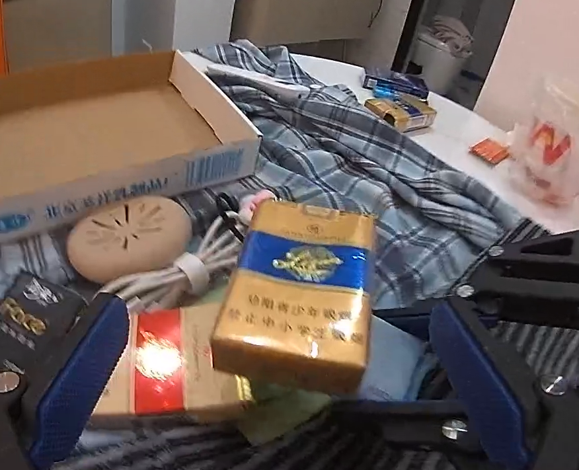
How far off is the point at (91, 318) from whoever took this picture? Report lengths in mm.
97 mm
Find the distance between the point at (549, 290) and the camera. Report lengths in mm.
140 mm
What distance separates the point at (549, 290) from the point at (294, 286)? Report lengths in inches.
4 in
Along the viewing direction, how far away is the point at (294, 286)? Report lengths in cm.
15 cm
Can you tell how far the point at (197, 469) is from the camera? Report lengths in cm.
14 cm
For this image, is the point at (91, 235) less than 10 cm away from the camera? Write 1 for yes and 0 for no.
0
